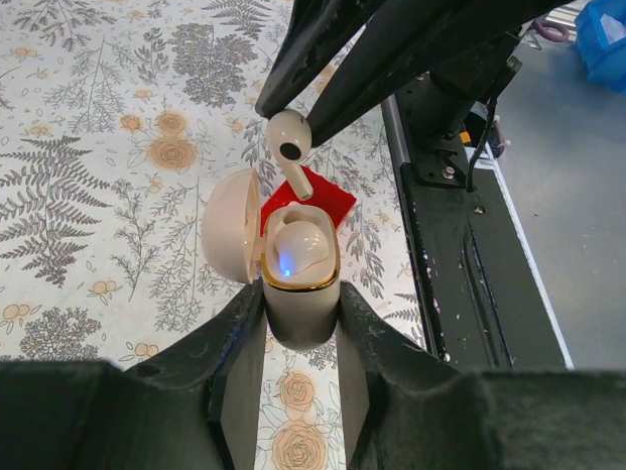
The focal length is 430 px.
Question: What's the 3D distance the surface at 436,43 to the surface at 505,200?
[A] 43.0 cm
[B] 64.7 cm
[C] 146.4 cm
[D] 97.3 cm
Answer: [A]

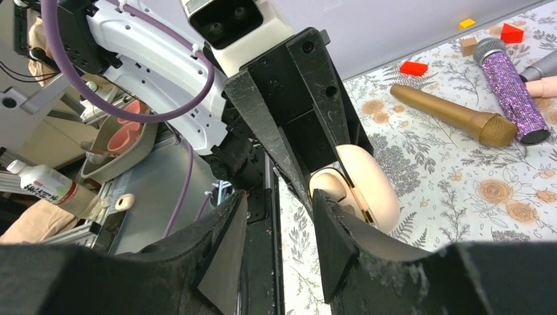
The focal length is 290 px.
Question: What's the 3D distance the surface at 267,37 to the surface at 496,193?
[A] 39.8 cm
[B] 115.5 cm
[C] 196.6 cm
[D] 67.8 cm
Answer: [A]

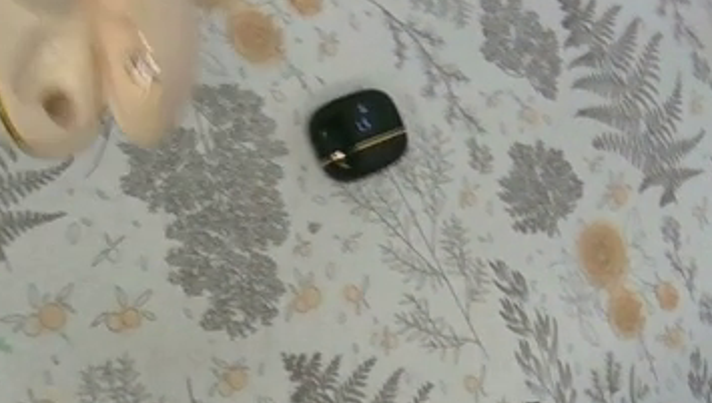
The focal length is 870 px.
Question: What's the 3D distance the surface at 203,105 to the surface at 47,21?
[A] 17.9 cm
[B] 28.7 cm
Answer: [B]

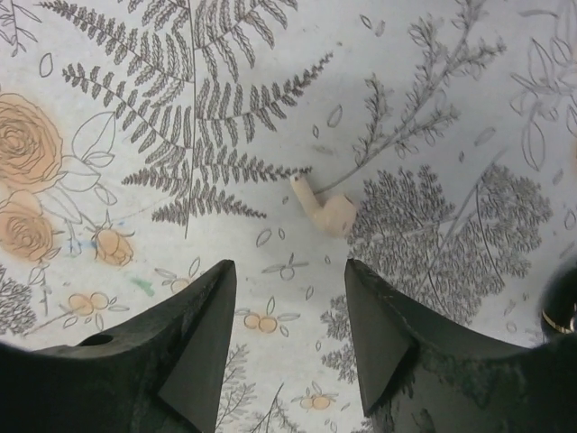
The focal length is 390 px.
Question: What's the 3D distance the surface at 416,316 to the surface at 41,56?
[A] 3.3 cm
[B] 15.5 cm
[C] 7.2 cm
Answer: [B]

